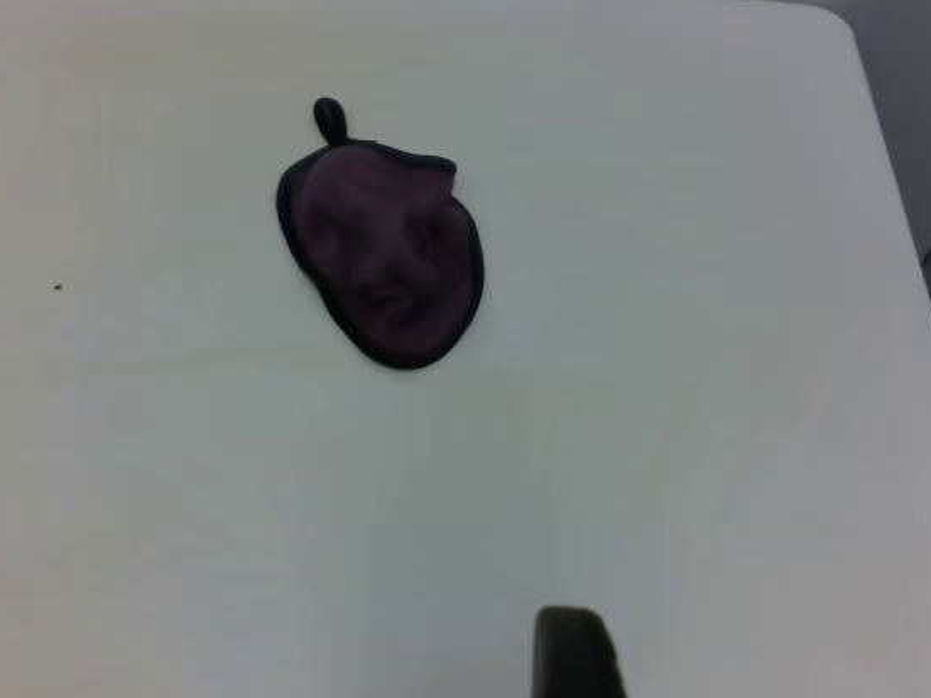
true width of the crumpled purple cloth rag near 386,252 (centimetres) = 14.4
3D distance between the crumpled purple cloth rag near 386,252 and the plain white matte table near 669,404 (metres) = 0.181
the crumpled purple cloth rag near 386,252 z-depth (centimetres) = 58.3
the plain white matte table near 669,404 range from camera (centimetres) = 57.6
